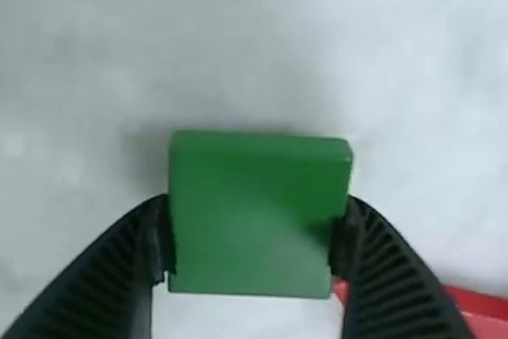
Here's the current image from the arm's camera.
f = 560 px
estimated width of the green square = 36 mm
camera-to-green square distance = 118 mm
